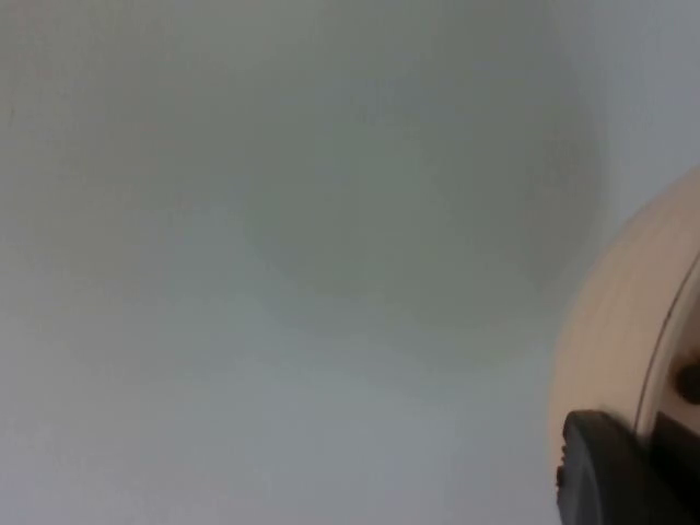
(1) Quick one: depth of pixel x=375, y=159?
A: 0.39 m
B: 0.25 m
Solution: B
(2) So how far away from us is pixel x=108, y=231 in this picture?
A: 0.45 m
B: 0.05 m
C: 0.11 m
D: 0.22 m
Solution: D
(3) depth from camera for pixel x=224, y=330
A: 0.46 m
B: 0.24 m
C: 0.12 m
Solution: B
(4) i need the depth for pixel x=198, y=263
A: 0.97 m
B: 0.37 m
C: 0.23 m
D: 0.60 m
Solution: C
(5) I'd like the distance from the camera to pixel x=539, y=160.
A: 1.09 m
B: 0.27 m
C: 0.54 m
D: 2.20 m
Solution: B
